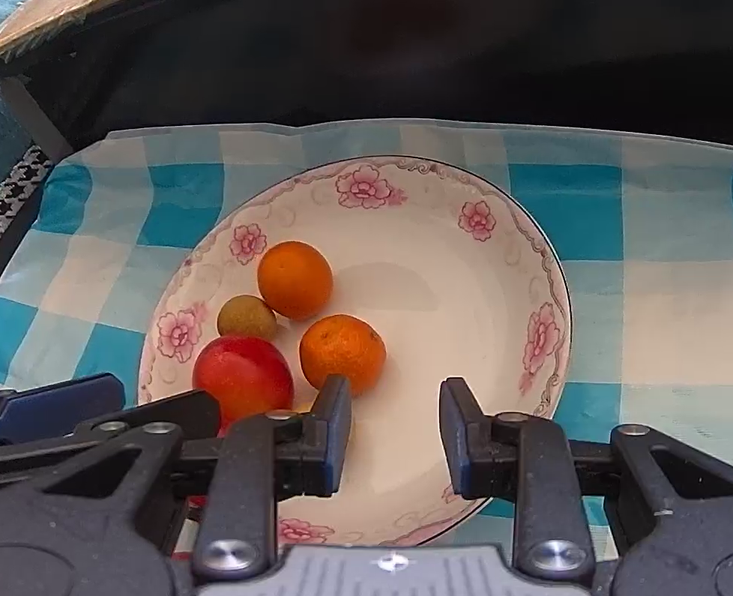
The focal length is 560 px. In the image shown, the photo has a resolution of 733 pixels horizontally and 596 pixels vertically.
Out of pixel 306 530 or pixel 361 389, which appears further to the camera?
pixel 361 389

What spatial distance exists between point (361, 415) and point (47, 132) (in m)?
0.304

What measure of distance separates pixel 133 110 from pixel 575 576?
0.342 m

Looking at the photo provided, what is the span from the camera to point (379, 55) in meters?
0.246

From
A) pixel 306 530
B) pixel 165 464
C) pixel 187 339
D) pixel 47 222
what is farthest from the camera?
pixel 47 222

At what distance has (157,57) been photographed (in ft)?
0.890

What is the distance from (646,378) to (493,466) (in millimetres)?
134

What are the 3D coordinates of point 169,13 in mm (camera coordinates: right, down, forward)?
(-98, -137, 235)

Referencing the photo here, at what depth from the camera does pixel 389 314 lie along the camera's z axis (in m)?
0.245

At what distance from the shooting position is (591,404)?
0.203 m

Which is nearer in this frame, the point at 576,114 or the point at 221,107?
the point at 576,114

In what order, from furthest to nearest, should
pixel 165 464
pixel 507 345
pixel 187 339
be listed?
pixel 187 339 → pixel 507 345 → pixel 165 464

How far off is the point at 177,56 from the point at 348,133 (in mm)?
104

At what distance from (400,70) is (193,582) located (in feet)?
0.798

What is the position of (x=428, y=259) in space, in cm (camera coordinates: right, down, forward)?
(2.8, -1.7, 25.1)

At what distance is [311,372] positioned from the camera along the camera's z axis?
220 millimetres

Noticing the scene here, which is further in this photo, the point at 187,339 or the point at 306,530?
the point at 187,339

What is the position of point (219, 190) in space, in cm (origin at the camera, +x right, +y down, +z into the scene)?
(-9.0, -6.5, 32.8)

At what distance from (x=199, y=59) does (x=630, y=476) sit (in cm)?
27.8

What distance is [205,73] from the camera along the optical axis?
0.277m

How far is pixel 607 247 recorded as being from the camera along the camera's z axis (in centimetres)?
23.4

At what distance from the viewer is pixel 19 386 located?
0.295m

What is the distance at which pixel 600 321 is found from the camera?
0.719ft
